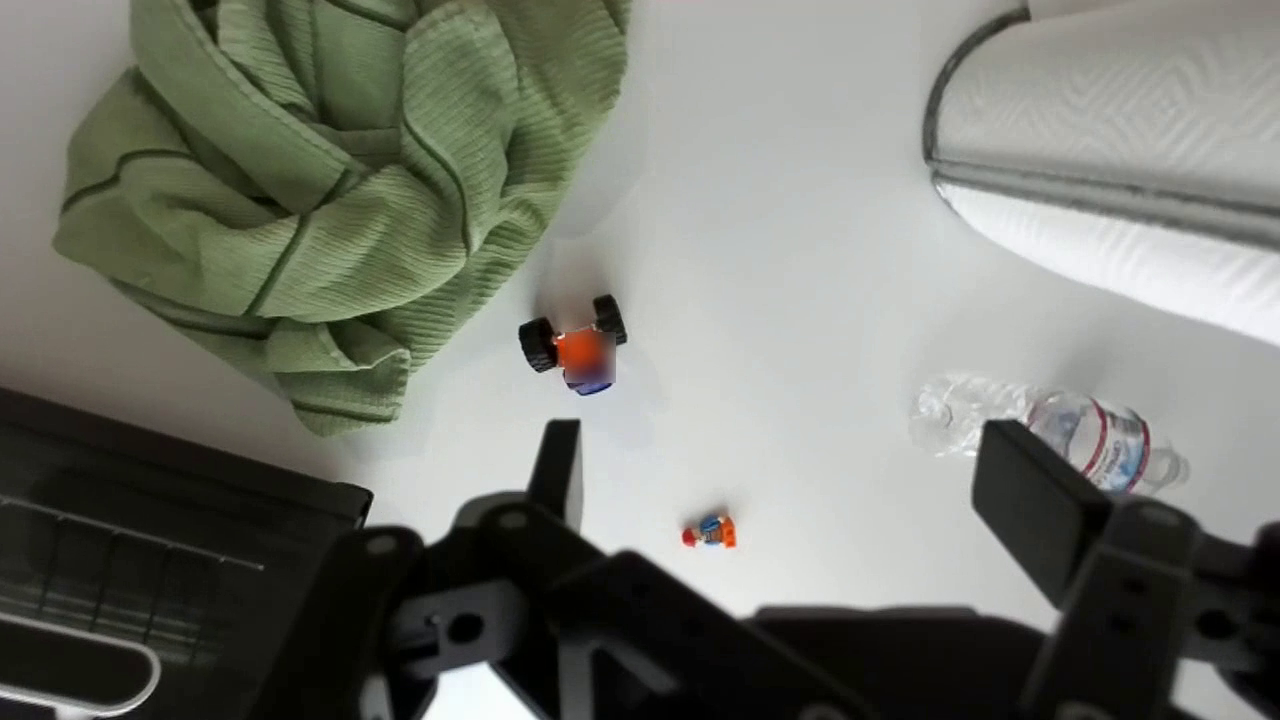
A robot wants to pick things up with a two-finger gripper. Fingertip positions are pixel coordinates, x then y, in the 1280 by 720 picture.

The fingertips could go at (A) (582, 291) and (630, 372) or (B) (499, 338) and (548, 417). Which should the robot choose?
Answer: A

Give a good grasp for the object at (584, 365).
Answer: [[507, 354], [643, 338]]

